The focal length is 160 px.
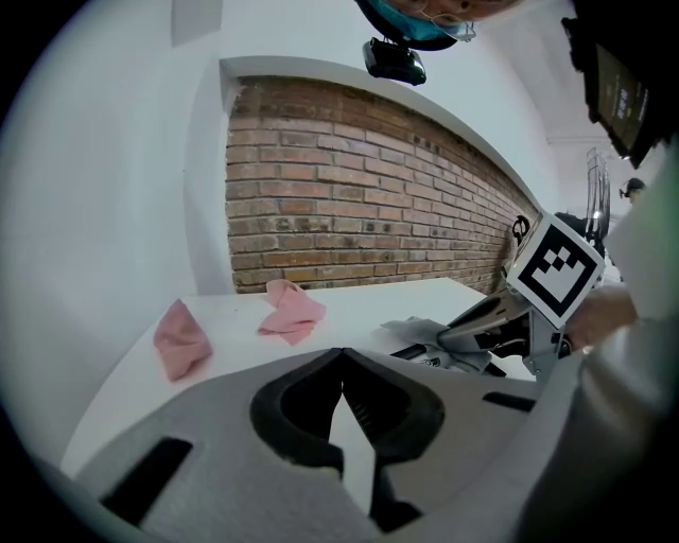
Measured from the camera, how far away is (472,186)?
740 mm

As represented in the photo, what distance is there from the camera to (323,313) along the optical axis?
276mm

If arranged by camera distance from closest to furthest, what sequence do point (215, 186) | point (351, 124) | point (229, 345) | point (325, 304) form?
point (229, 345), point (325, 304), point (215, 186), point (351, 124)

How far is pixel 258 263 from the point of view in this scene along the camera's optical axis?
0.512 metres

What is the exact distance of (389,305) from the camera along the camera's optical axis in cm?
32.2

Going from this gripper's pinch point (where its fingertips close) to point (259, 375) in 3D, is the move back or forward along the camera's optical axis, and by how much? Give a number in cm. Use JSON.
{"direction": "back", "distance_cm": 4.2}

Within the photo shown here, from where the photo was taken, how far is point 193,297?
290 millimetres

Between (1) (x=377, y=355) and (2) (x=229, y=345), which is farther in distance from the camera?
(2) (x=229, y=345)

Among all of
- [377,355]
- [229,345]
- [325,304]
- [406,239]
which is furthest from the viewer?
[406,239]

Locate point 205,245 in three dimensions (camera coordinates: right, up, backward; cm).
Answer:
(-35.2, 6.5, -34.0)

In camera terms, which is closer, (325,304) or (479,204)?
(325,304)

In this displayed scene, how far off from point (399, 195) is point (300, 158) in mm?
408

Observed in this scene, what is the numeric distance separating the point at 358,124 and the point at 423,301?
2.112ft

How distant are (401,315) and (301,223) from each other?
42.1 centimetres

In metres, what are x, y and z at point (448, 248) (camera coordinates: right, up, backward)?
(0.592, 0.121, -0.789)

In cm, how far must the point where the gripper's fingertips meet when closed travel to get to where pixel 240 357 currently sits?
16.4

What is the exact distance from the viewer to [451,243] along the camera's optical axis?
0.788 meters

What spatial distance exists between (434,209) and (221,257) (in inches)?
35.40

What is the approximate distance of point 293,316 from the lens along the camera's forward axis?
0.817ft

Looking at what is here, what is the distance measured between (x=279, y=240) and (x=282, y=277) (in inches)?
5.21

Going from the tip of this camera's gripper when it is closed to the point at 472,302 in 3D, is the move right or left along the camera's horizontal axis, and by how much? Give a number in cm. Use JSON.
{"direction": "right", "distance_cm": 33.0}

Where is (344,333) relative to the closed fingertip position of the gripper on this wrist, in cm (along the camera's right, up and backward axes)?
(-0.3, -4.4, -12.8)

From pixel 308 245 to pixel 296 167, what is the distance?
0.885ft

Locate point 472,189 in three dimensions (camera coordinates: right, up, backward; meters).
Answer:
(0.791, 0.491, -0.745)

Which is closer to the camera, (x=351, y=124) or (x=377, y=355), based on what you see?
(x=377, y=355)

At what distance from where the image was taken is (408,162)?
0.579 metres

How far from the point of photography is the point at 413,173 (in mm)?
600
